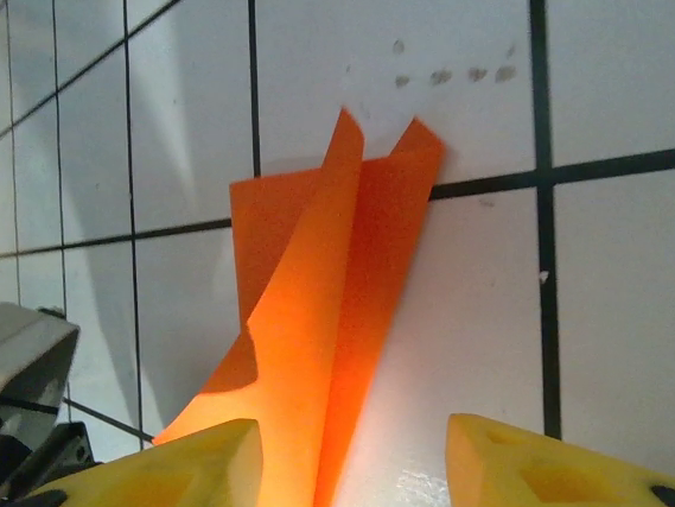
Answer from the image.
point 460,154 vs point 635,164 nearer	point 635,164
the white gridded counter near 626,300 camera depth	9.4 cm
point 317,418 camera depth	13.5 cm
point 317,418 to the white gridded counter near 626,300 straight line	8.6 cm
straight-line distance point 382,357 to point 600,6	9.8 cm
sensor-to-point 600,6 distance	9.7 cm
